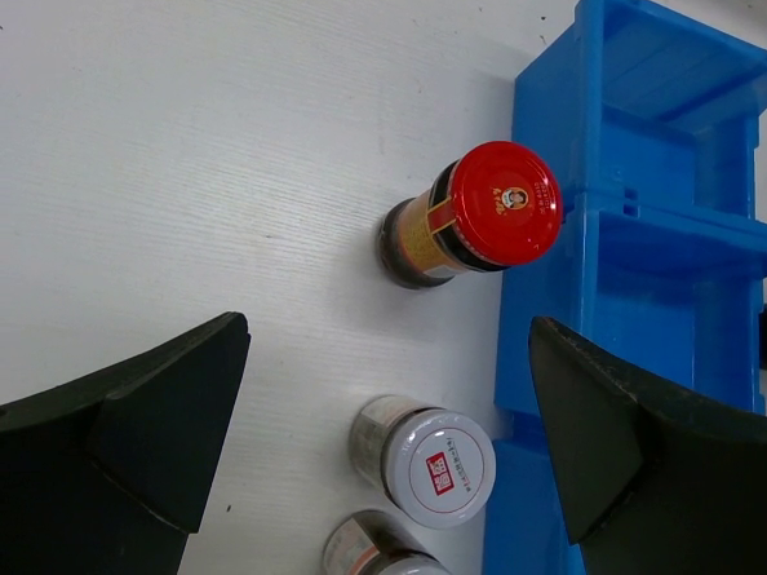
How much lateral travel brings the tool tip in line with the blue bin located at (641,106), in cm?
Centering the tool tip on the blue bin located at (641,106) calls for a sideways translation of 22.2 centimetres right.
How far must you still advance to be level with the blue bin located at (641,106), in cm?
The fingertips would draw level with the blue bin located at (641,106) after a forward move of 33.0 centimetres.
